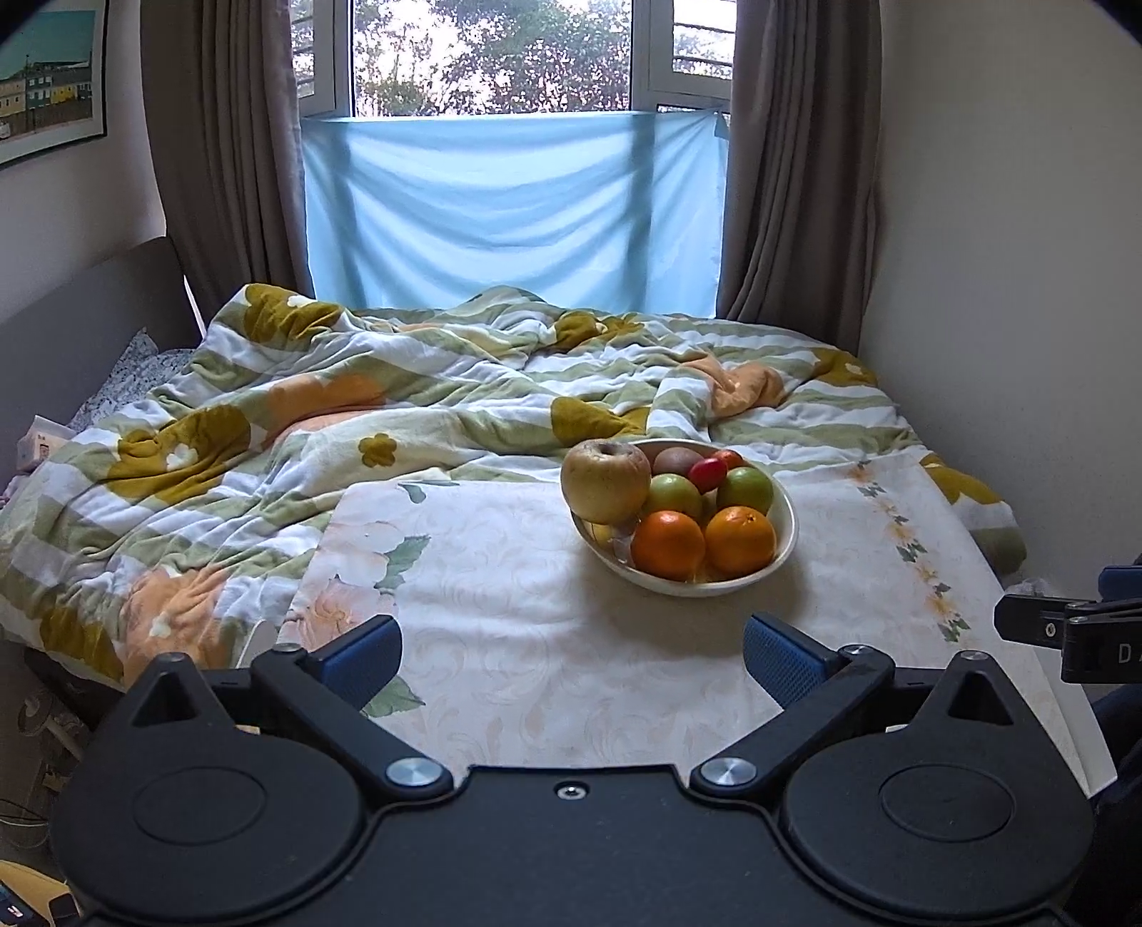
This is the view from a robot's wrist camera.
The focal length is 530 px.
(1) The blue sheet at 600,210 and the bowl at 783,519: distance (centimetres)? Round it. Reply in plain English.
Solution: Straight-line distance, the blue sheet at 600,210 to the bowl at 783,519: 131 centimetres.
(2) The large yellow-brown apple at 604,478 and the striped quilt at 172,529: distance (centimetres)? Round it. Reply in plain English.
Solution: Straight-line distance, the large yellow-brown apple at 604,478 to the striped quilt at 172,529: 75 centimetres.
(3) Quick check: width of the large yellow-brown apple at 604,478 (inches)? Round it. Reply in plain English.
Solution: The large yellow-brown apple at 604,478 is roughly 3 inches across.
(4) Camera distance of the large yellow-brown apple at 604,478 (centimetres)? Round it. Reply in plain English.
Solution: Relative to the camera, the large yellow-brown apple at 604,478 sits at a depth of 39 centimetres.
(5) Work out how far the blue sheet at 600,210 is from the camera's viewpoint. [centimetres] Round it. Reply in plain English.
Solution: The distance from the camera to the blue sheet at 600,210 is 142 centimetres.
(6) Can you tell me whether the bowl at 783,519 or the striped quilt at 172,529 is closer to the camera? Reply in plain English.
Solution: Of the bowl at 783,519 and the striped quilt at 172,529, the camera is closer to the bowl.
